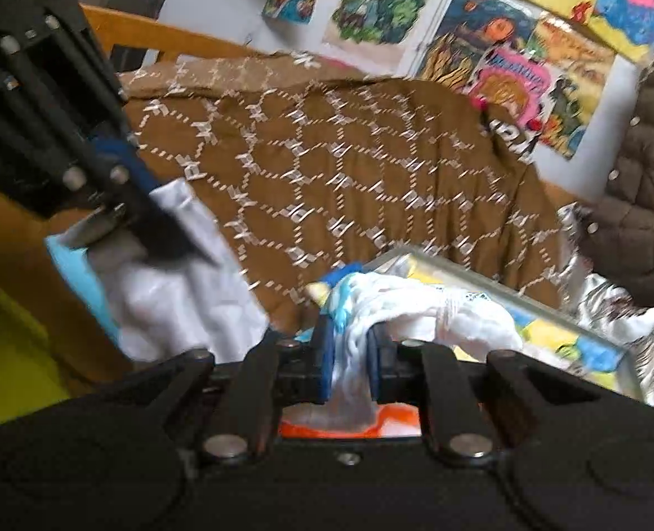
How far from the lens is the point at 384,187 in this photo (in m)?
0.58

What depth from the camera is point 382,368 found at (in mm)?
102

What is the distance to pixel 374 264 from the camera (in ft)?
1.58

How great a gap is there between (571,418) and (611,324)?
0.66m

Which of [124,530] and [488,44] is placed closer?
[124,530]

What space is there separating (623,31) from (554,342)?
104.6 centimetres

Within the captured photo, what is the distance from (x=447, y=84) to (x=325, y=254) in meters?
0.84

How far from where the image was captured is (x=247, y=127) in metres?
0.55

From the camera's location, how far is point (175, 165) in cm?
39.7

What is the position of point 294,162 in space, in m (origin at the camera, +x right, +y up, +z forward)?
(-0.045, 0.136, 0.544)

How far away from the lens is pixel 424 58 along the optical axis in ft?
3.47

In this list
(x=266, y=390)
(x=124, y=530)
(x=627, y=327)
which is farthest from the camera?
(x=627, y=327)

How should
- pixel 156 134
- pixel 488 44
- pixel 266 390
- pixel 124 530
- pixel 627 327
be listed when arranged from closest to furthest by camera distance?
pixel 124 530 < pixel 266 390 < pixel 156 134 < pixel 627 327 < pixel 488 44

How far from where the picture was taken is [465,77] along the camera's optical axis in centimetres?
103.4

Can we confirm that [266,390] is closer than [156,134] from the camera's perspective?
Yes

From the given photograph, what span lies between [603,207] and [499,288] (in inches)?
18.73

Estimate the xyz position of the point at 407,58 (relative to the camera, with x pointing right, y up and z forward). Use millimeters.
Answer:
(223, 593, 1072)

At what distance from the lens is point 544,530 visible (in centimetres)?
4.0

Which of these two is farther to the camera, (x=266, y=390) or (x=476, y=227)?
(x=476, y=227)

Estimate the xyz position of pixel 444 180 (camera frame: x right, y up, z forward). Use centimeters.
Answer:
(18.1, 13.3, 61.9)

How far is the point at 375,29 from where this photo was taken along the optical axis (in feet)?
3.53

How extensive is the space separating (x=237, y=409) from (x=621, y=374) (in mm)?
505

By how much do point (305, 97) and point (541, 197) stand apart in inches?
16.95
